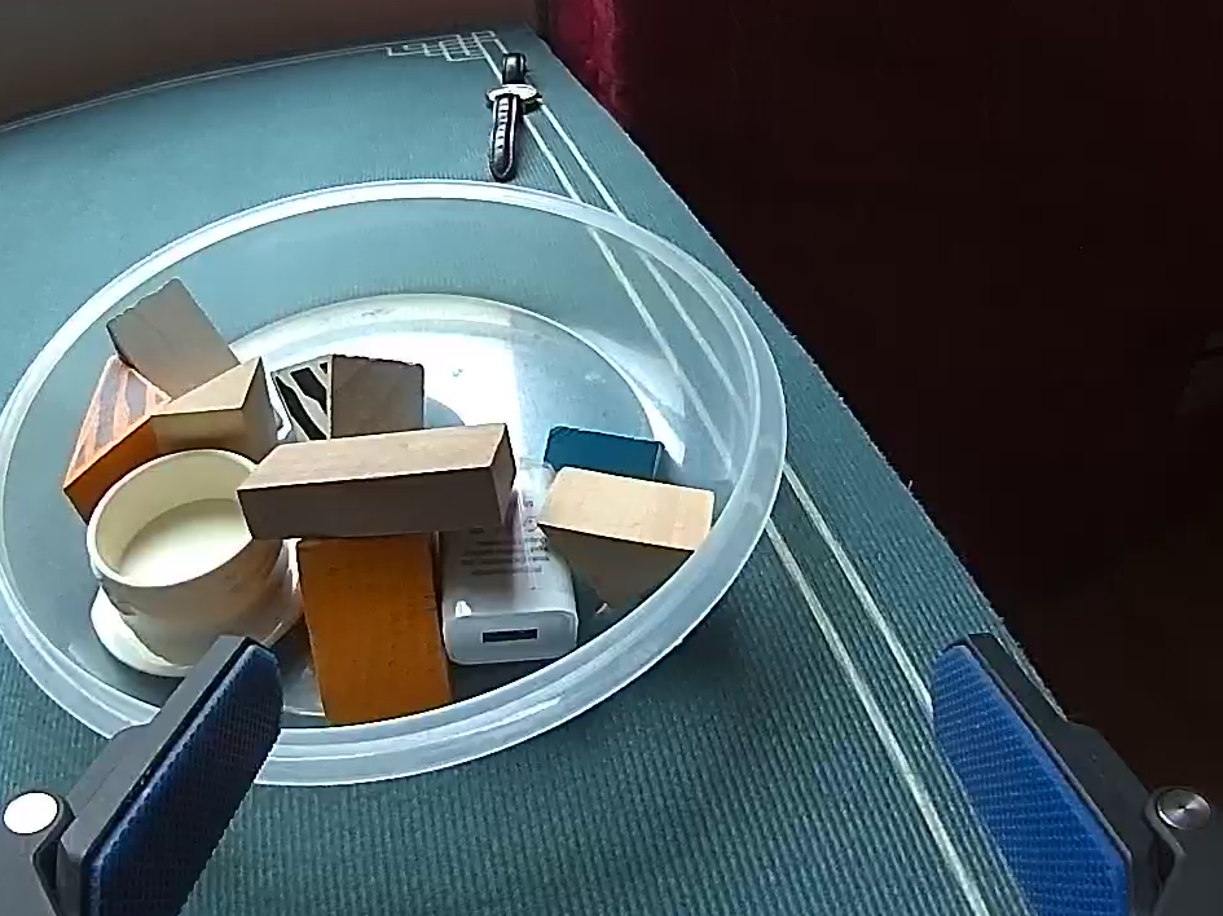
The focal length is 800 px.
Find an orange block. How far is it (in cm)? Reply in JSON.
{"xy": [373, 622], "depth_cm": 16.7}
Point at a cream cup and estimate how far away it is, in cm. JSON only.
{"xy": [215, 564], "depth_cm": 16.4}
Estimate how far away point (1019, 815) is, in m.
0.08
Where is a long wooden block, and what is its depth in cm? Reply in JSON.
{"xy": [423, 478], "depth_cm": 16.3}
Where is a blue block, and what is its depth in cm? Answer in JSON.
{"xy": [575, 448], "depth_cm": 21.3}
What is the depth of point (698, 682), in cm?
18.2
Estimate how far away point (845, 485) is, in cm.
23.1
